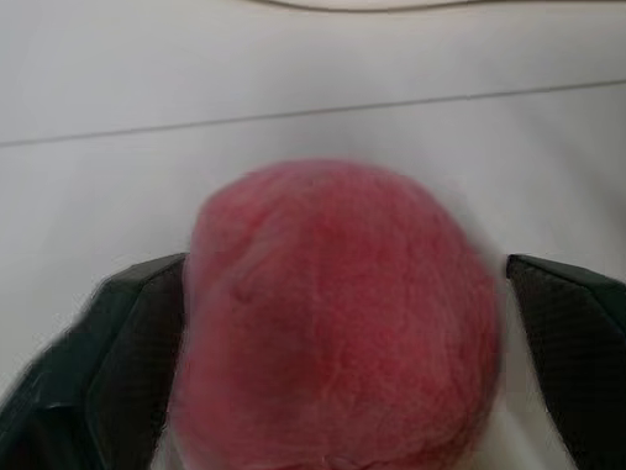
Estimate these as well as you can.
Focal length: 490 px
How far away does the pink-red peach located at 340,339 sit from the point where this was shot? No need to be exact. Answer: 3 in.
The surface at 184,449 or the surface at 329,32: which one is nearer the camera? Answer: The surface at 184,449.
depth of the surface at 208,147
No need to be exact. Answer: 6 in.
How far back from the lens is the surface at 441,448? No need to be exact. Answer: 3 in.
What depth would a depth sensor at the camera report for the surface at 501,10? No need to be exact. Answer: 8 in.
When you look at this picture and think about how far things are from the camera, which would you say is nearer, the surface at 611,238 or the surface at 277,260? Answer: The surface at 277,260.
how far the pink-red peach located at 340,339 from the surface at 208,147
No need to be exact. Answer: 4 in.
